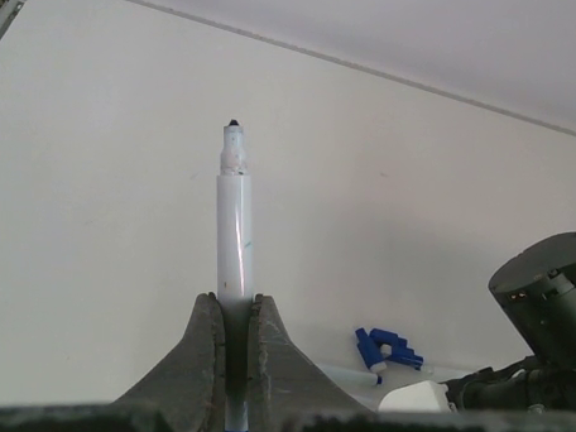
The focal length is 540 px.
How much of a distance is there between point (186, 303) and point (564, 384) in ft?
0.938

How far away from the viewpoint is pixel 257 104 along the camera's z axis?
639 millimetres

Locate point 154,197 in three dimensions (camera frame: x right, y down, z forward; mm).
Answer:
(-129, -17, 517)

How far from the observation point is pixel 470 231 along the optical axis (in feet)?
2.029

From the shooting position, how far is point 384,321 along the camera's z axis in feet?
1.682

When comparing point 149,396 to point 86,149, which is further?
point 86,149

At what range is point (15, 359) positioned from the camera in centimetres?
39.0

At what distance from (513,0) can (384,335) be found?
0.450 m

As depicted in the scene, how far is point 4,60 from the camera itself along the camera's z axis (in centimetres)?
56.5

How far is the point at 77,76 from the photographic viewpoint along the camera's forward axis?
1.908ft

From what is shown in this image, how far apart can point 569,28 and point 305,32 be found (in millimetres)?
324

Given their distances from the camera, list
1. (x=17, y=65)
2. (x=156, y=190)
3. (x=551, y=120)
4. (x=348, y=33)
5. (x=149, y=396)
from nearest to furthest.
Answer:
(x=149, y=396), (x=156, y=190), (x=17, y=65), (x=348, y=33), (x=551, y=120)

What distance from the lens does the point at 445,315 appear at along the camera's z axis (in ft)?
1.765

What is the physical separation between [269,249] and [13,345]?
0.239 m

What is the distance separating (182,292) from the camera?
46.6cm

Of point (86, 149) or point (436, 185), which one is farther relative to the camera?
point (436, 185)

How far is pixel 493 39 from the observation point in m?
0.723

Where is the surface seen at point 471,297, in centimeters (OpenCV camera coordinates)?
(18.5, 8.3, 56.2)

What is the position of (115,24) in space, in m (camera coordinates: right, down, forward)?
(-0.209, -0.231, 0.651)

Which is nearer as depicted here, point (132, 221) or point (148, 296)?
point (148, 296)

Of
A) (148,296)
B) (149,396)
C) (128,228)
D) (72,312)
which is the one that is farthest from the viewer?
(128,228)

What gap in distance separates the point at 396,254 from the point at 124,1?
455mm

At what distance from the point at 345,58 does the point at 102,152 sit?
1.202 feet
